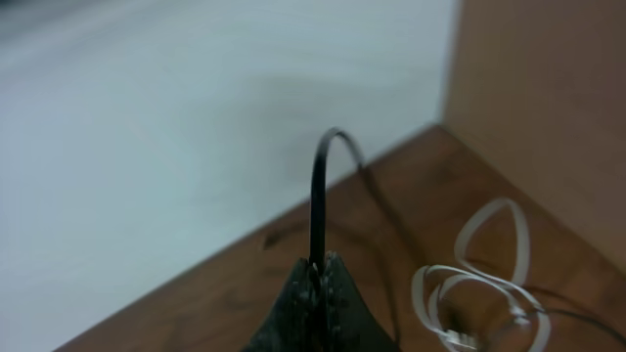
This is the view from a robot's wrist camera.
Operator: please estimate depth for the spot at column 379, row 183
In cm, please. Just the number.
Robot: 54.7
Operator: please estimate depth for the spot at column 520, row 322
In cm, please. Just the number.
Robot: 39.4
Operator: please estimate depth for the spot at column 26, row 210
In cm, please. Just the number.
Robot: 30.9
